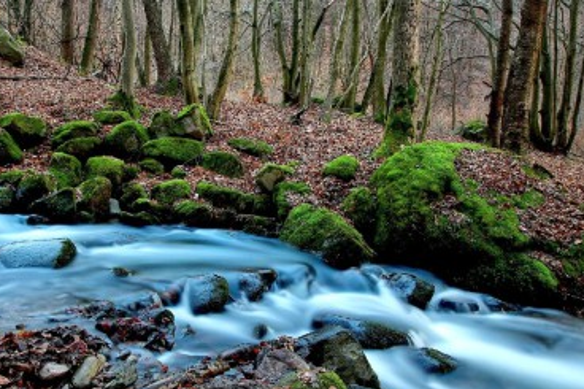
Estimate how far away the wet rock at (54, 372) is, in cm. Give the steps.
Endpoints: (38, 371), (69, 371)
Real span ≈ 25.0 cm
Span in the image = 69 - 38 = 31 px
Focal length ≈ 530 px
Distance = focal length · real span / span in the image = 530 · 25.0 / 31 = 427.4 cm
